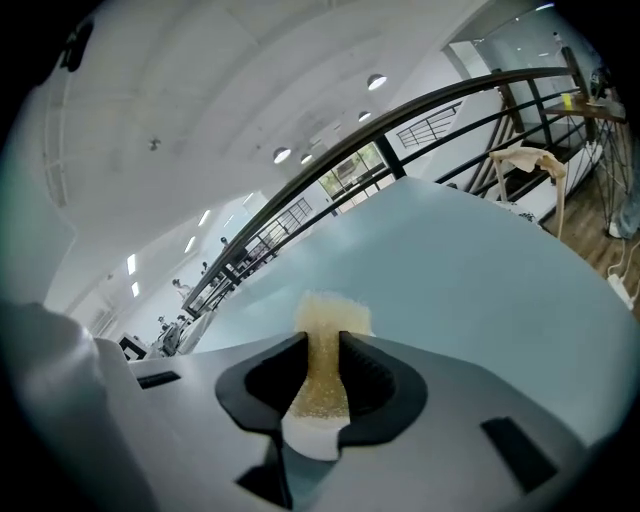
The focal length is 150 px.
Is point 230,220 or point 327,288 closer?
point 327,288

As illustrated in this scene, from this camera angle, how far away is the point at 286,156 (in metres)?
3.668

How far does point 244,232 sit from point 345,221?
0.703 m

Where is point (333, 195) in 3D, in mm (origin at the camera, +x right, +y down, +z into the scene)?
(427, -2638, 6193)

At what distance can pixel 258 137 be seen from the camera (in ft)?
11.429

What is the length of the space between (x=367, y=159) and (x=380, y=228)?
6.716 m

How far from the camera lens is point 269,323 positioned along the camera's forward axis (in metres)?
0.337

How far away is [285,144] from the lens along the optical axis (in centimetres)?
447.6

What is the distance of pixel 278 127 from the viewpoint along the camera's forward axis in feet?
12.169

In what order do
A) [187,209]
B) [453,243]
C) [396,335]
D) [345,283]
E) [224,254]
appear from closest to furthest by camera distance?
[396,335] → [453,243] → [345,283] → [224,254] → [187,209]

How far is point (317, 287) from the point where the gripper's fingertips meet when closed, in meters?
0.225

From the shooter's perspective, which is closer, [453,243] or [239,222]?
[453,243]

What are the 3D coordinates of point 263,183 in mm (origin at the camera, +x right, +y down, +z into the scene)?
(-2078, -2551, 4736)

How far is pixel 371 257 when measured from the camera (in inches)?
11.48

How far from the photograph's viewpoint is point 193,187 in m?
2.491

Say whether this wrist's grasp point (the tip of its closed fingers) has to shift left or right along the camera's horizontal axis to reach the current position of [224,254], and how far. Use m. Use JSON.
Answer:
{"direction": "left", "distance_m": 0.760}

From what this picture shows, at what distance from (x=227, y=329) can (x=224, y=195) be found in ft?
13.309

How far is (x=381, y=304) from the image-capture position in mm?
194

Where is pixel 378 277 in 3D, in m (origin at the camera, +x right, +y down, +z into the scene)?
(0.090, 0.033, 0.237)

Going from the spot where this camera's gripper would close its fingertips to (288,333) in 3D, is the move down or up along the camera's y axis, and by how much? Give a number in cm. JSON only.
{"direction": "down", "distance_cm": 8.5}

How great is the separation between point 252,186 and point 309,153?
9.628ft

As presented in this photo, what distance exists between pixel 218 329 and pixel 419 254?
780 mm

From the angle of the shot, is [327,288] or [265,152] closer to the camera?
[327,288]

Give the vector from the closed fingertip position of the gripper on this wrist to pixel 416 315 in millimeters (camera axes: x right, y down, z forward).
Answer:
(112, 13, 43)

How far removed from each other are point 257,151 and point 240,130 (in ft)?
3.196

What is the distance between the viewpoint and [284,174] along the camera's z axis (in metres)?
5.575

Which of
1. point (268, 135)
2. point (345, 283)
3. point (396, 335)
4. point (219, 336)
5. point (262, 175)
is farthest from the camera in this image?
point (262, 175)
